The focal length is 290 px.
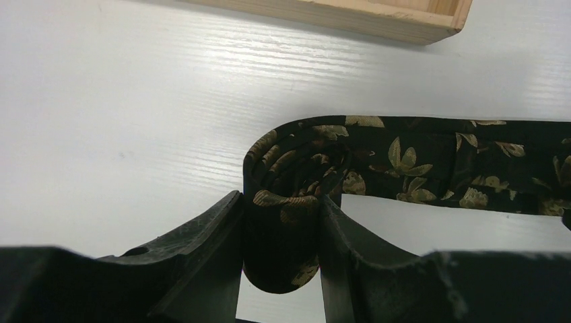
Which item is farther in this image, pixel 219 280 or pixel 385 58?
pixel 385 58

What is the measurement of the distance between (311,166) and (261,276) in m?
0.070

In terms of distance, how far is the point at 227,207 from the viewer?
116 mm

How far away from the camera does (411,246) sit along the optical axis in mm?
234

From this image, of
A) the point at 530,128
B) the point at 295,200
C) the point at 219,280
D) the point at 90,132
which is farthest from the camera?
the point at 90,132

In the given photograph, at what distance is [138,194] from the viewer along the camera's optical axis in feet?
0.782

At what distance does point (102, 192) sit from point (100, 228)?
0.108 ft

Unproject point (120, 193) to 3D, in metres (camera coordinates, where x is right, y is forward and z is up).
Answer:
(-0.139, 0.239, -0.023)

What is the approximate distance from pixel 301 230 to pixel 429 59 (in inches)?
6.17

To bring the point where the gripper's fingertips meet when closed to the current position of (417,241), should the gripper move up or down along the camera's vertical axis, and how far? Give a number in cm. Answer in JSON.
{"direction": "down", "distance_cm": 4.5}

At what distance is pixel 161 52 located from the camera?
0.694 ft

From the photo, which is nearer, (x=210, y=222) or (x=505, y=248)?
(x=210, y=222)

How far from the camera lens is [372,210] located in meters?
0.229

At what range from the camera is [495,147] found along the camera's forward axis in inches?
8.00

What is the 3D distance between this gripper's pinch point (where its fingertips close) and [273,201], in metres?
0.028

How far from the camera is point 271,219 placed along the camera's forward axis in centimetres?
12.3

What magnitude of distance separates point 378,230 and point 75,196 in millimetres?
253

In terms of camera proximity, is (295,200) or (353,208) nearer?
(295,200)

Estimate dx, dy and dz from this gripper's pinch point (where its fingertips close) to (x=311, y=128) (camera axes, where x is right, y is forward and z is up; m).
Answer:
(0.019, 0.037, 0.039)

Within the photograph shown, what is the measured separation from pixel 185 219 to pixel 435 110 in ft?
0.691

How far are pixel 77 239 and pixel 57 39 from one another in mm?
163

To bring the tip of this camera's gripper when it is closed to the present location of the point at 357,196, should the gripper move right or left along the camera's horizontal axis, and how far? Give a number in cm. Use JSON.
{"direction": "right", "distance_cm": 5.7}

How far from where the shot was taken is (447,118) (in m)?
0.206

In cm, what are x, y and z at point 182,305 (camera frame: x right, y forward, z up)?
(-2.3, 6.3, -3.1)

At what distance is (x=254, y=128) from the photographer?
0.721 feet

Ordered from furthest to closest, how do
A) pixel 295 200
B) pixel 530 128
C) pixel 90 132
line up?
1. pixel 90 132
2. pixel 530 128
3. pixel 295 200

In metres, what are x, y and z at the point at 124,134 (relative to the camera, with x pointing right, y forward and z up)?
(-0.130, 0.227, 0.024)
